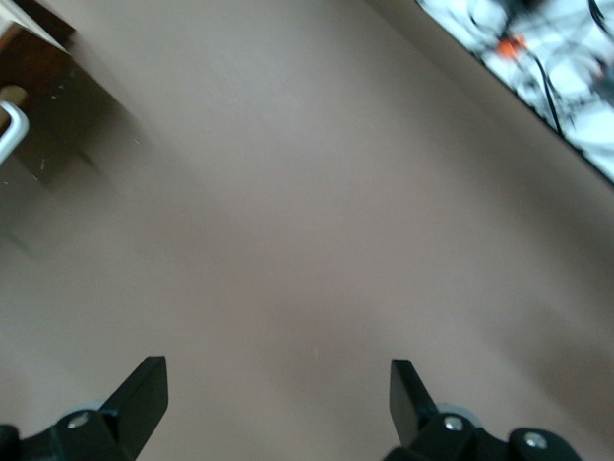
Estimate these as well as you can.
Question: Length of the straight line joining the handle at pixel (5, 140) and the surface at (122, 376)?
(A) 53.2 centimeters
(B) 36.4 centimeters
(C) 17.0 centimeters
(D) 24.8 centimeters
Answer: B

Question: What distance separates the surface at (324, 359) from the surface at (294, 26)?
(A) 25.5 centimeters
(B) 7.2 centimeters
(C) 13.6 centimeters
(D) 47.8 centimeters
Answer: D

Question: The handle at pixel (5, 140) — depth?
(A) 115.0 centimeters
(B) 69.5 centimeters
(C) 42.1 centimeters
(D) 190.1 centimeters
Answer: C

Question: What is the depth value of the surface at (28, 162)?
(A) 57.3 centimeters
(B) 26.2 centimeters
Answer: A

